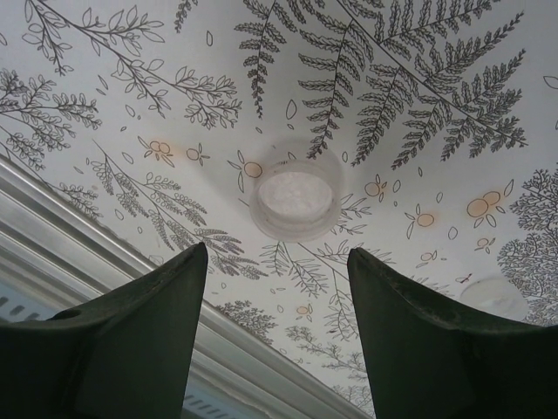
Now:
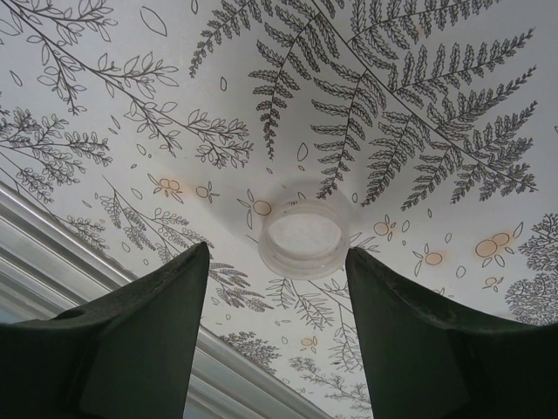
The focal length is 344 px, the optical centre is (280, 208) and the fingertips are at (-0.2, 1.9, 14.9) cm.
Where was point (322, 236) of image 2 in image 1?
[313, 198]
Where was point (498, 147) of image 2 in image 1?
[487, 99]
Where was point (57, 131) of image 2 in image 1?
[44, 93]
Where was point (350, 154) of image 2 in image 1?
[339, 111]
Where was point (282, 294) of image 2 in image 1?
[275, 261]
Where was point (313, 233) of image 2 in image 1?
[305, 195]
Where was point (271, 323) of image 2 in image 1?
[266, 291]
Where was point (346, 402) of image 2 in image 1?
[343, 372]
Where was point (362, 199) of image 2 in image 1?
[352, 158]
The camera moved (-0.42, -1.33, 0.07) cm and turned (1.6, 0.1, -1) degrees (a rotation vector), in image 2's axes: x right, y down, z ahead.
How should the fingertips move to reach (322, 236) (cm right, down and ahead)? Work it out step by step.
Same point in image 1: (313, 198)
Lens distortion: small
Without the rotation = (313, 198) rotated by (-1.6, -0.1, 1) degrees = (312, 208)
Shift in y = 208 - 236 = -28 px
Pixels from centre = 208 - 208 = 0 px
Depth = (focal length · move down - pixels from centre · move ahead) / shift = (344 · (-1.33) - 0 · 0.07) / (-28) = (-457.52 - 0) / (-28) = -457.52 / (-28) = 16.3 cm
Right of the camera = (x - centre x) · depth / focal length = (322 - 280) · 16.3 / 344 = 2.0 cm
Down from the camera = (y - centre y) · depth / focal length = (236 - 208) · 16.3 / 344 = 1.3 cm
From the fingertips = (right, down, depth) - fingertips = (2.0, 1.3, 16.3) - (-0.2, 1.9, 14.9) = (2.2, -0.6, 1.4) cm
Between the fingers? maybe
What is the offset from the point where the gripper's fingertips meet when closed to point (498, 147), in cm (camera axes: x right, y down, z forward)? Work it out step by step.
Same point in image 1: (487, 99)
Lens distortion: small
Without the rotation = (487, 99) rotated by (-1.6, -0.1, 1) degrees = (486, 113)
Shift in y = 113 - 147 = -34 px
Pixels from centre = 113 - 208 = -95 px
Depth = (focal length · move down - pixels from centre · move ahead) / shift = (344 · (-1.33) - (-95) · 0.07) / (-34) = (-457.52 - (-6.65)) / (-34) = -450.87 / (-34) = 13.3 cm
Right of the camera = (x - centre x) · depth / focal length = (498 - 280) · 13.3 / 344 = 8.4 cm
Down from the camera = (y - centre y) · depth / focal length = (147 - 208) · 13.3 / 344 = -2.4 cm
From the fingertips = (right, down, depth) - fingertips = (8.4, -2.4, 13.3) - (-0.2, 1.9, 14.9) = (8.6, -4.3, -1.6) cm
Between the fingers? no
